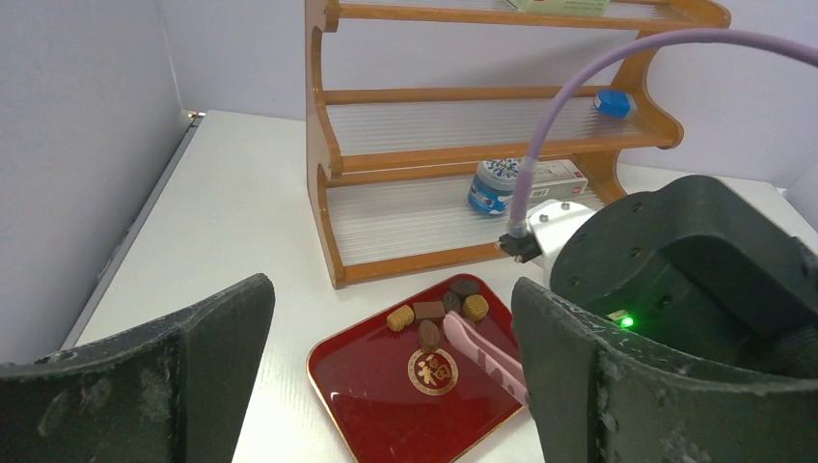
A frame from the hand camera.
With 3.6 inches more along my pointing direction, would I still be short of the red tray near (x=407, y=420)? nope
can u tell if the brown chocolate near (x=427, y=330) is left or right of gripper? Right.
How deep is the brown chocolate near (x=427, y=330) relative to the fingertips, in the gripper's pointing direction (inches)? 5 inches or so.
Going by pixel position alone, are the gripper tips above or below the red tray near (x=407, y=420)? In the photo, the gripper tips are above the red tray near (x=407, y=420).
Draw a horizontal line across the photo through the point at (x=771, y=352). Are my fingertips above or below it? The fingertips appear above the point at (x=771, y=352) in the photo.
